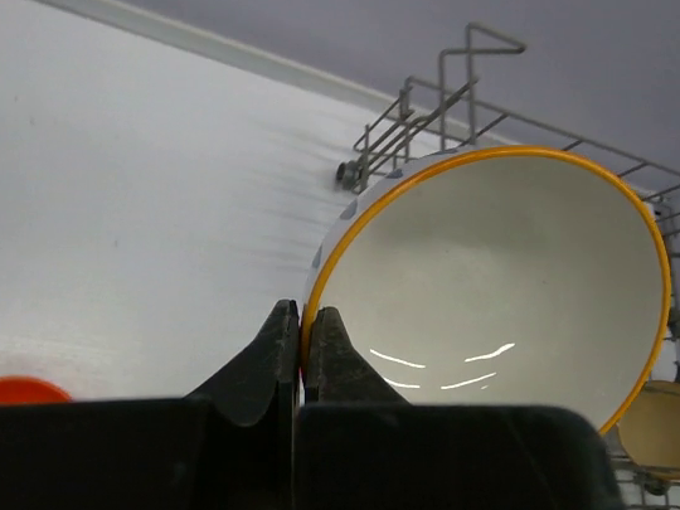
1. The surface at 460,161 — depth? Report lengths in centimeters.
about 12.9 cm
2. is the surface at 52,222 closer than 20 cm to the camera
no
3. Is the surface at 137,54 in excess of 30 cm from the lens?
yes
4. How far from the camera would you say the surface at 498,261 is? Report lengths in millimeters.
about 178 mm
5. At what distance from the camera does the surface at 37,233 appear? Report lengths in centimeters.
about 43.7 cm
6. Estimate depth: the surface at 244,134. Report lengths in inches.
about 21.8 in
